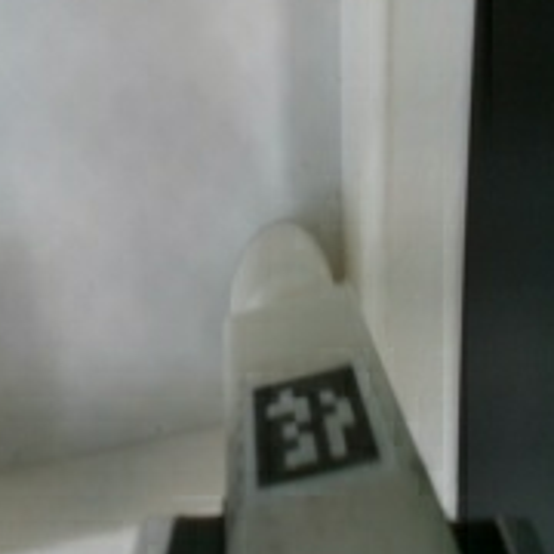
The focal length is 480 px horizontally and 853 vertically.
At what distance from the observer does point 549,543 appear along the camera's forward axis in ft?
0.60

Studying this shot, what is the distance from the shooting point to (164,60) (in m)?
0.14

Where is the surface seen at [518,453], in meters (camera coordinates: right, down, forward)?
(0.088, 0.036, 0.173)

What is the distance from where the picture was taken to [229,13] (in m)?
0.14

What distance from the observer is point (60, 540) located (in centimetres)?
13.4

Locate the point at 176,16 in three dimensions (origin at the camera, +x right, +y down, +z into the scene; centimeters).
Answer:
(-2.7, -4.0, 13.5)

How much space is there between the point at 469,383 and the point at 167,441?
10.2 cm

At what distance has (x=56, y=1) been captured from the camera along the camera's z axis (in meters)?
0.13

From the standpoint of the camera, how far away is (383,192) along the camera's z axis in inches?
4.84

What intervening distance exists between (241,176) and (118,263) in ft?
0.13

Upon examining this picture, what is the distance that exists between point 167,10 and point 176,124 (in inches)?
0.68

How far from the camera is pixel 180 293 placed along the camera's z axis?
0.490 ft

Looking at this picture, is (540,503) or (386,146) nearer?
(386,146)

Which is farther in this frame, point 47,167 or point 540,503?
point 540,503

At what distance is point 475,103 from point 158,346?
10.6 centimetres

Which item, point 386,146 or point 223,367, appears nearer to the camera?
point 386,146

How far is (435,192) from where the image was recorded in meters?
0.12
